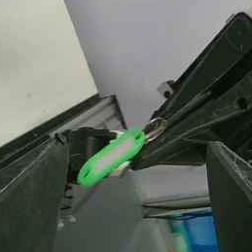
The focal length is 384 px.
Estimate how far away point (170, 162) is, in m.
0.261
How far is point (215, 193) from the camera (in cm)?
13.1
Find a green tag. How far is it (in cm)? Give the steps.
Position in the image: (111, 156)
Edge pixels: (103, 148), (118, 167)
Apparent size = √((118 − 103)² + (167 − 148)²) = 24 px
Physical size ≈ 1.5 cm
Distance from the camera = focal length × physical size ÷ apparent size = 384 × 1.5 ÷ 24 = 24.0 cm
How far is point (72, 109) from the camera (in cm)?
79.4
